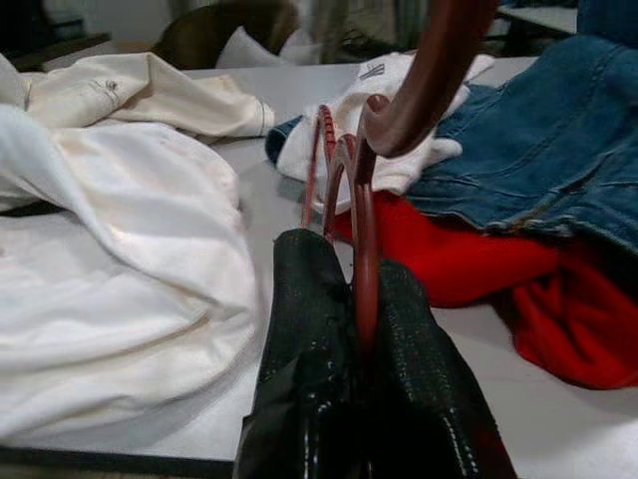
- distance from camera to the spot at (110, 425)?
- 17.4 cm
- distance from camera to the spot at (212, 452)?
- 16.6 cm
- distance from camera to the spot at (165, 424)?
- 17.5 cm
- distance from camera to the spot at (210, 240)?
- 22.1 cm
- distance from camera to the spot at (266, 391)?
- 6.0 cm
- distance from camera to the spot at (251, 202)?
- 33.3 cm
